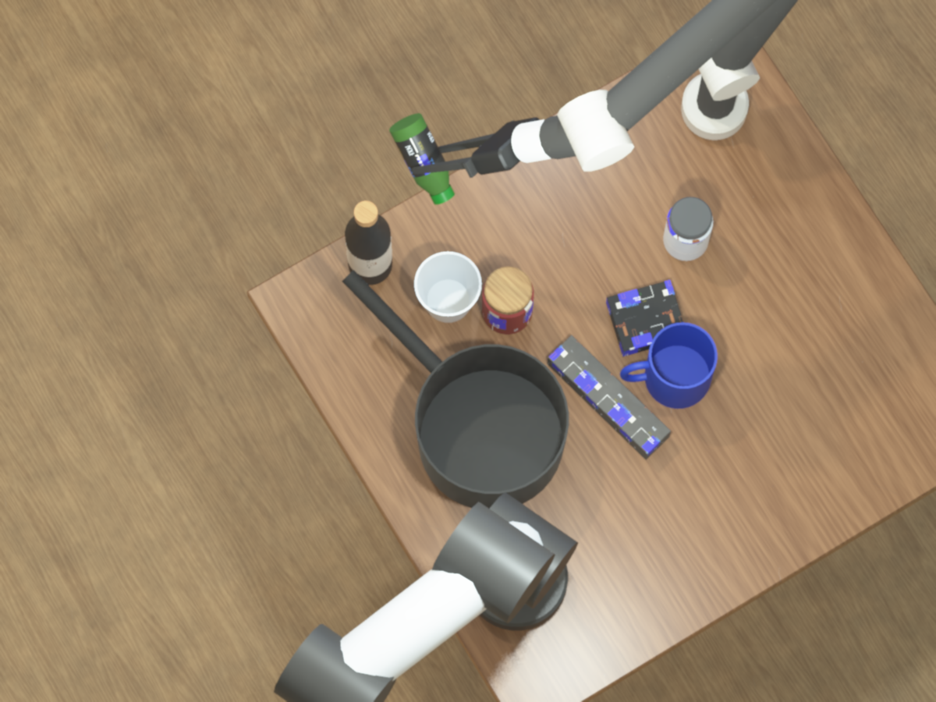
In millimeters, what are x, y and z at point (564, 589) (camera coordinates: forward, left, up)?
(4334, -125, -310)

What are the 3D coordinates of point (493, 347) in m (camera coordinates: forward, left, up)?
(4.339, -0.033, 0.005)

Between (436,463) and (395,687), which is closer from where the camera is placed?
(436,463)

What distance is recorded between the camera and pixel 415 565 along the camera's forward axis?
4.378m

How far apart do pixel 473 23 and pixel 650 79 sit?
57.05 inches

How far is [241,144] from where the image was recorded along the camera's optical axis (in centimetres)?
535.2

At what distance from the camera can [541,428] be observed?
4.421 metres

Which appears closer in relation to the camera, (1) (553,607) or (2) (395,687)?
(1) (553,607)

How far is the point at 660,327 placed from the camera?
4.433 meters

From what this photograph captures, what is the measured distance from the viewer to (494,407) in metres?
4.429

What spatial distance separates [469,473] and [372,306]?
0.264 m

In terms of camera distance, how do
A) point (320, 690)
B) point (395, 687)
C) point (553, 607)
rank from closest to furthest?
point (320, 690) < point (553, 607) < point (395, 687)

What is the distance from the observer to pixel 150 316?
527.6cm

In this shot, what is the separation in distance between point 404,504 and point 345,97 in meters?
1.156

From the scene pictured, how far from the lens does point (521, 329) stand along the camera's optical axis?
445.0cm

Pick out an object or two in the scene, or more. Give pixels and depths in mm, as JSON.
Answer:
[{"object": "pot", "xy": [481, 415], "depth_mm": 4426}, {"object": "jar", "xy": [688, 228], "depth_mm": 4387}]

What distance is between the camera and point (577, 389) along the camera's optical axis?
4418mm

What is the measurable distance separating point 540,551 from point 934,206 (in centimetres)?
156.9
